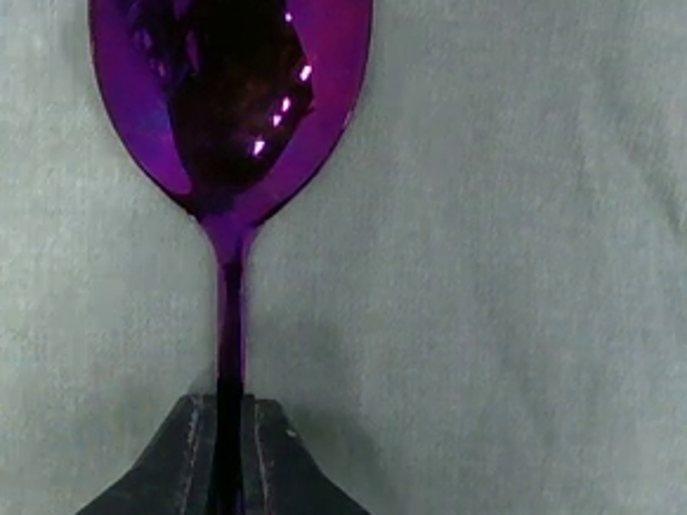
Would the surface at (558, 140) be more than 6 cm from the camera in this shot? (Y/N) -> Y.
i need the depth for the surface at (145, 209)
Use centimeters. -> 13.7
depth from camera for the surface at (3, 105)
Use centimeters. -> 13.1
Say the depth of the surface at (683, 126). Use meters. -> 0.152
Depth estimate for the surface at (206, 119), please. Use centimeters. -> 12.2
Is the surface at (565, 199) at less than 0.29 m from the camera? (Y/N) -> Y.
